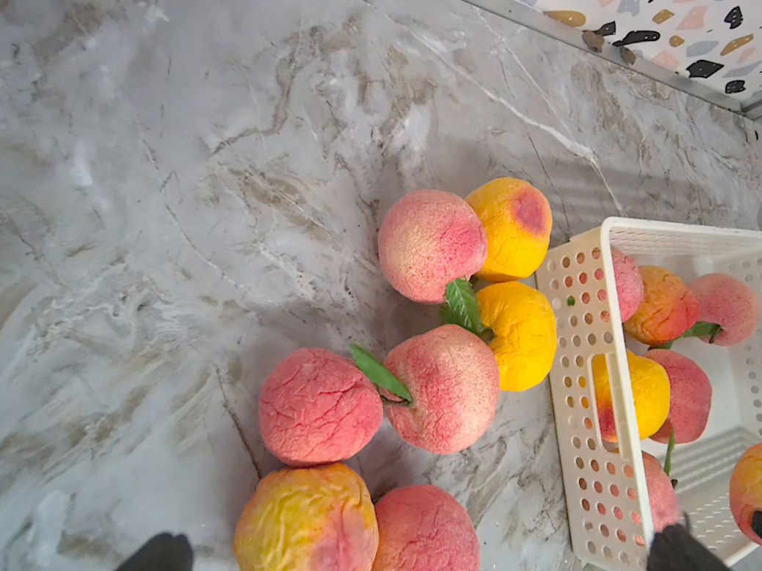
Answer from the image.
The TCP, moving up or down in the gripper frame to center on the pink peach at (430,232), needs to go 2.4 cm down.
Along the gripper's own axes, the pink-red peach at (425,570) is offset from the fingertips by 0.3 cm to the right, 15.9 cm down and 10.3 cm forward.
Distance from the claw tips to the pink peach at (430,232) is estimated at 21.5 cm.
